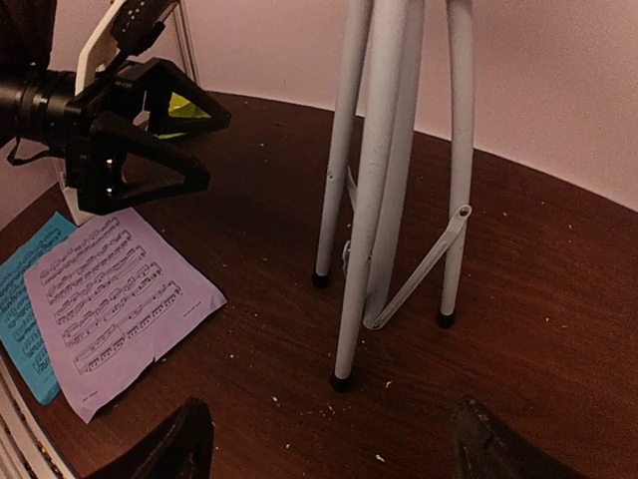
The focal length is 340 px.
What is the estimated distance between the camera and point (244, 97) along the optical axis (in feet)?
2.432

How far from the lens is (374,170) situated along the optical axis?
0.152 m

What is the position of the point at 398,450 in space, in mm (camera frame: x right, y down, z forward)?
(61, 176, 238)

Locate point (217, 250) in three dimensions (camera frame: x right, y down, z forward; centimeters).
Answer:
(-13.0, 1.6, 40.2)

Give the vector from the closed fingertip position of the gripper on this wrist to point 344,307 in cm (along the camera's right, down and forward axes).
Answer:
(1.2, -0.9, 12.2)

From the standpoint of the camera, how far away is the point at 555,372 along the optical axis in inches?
10.57

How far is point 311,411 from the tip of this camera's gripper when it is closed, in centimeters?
19.9

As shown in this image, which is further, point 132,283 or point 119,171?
point 132,283

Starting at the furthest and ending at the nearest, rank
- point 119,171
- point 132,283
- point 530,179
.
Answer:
point 530,179 > point 132,283 > point 119,171

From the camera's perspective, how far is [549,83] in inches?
16.98

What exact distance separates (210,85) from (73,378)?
31.18 inches

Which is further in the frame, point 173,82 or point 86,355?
point 86,355

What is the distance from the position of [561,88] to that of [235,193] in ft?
1.818

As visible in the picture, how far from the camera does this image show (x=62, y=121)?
0.173 metres

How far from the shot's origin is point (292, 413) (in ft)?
0.871

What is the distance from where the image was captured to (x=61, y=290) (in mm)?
354

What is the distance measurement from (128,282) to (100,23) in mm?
306

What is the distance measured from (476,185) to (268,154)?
33.9 centimetres

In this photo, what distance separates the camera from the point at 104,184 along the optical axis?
17.5 centimetres

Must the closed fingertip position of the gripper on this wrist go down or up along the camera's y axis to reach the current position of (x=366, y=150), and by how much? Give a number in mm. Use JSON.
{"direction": "up", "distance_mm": 94}

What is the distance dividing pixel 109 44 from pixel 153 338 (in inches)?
10.83

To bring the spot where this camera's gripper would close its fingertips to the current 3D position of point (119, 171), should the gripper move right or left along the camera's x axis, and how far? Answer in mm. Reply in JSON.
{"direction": "left", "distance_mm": 127}

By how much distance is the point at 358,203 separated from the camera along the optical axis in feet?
0.545

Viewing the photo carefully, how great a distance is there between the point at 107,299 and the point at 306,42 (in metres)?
0.593

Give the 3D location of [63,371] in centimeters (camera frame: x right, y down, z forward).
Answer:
(-28.5, 14.7, 27.3)

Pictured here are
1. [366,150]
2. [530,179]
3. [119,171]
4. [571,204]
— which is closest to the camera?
[366,150]

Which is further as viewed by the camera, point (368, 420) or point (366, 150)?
point (368, 420)
